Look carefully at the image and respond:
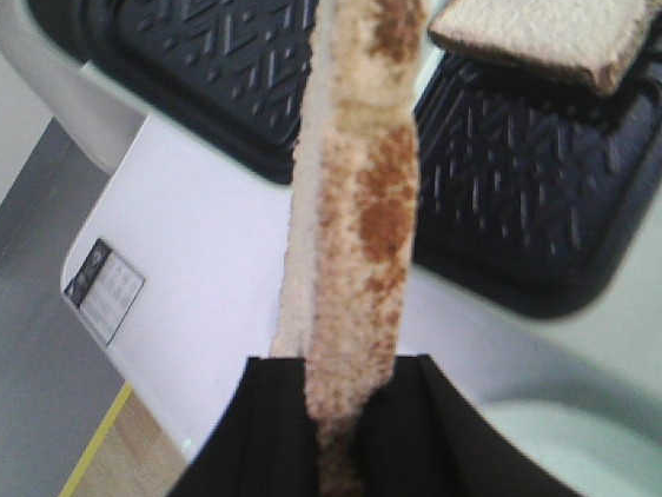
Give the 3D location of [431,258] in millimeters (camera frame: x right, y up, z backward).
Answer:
(50, -5, -288)

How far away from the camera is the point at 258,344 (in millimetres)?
419

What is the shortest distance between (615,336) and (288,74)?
0.632 feet

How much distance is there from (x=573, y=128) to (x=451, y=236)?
0.074m

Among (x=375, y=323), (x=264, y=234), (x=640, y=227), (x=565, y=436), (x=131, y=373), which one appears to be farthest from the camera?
(x=131, y=373)

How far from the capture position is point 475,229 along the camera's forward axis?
281 millimetres

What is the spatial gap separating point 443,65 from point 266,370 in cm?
27.0

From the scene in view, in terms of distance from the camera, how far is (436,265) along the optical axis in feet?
0.930

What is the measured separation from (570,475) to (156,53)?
265 mm

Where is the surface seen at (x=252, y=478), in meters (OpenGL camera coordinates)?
(-0.010, -0.030, -0.076)

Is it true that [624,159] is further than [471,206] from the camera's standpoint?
No

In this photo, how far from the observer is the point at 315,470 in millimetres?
89

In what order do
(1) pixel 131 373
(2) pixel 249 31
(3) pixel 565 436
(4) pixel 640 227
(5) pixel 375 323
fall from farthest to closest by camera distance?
(1) pixel 131 373 → (2) pixel 249 31 → (3) pixel 565 436 → (4) pixel 640 227 → (5) pixel 375 323

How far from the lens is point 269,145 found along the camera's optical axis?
0.299m

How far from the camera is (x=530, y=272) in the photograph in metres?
0.253

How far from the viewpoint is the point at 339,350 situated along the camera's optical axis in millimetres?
89

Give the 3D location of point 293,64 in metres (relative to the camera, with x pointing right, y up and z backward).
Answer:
(-0.019, 0.094, -0.297)

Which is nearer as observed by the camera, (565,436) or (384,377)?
(384,377)

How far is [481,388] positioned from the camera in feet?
0.997

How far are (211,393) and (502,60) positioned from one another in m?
0.300

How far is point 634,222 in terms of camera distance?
23.0 cm

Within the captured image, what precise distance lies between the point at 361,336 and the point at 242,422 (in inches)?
0.87

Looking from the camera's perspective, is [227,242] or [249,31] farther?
[227,242]
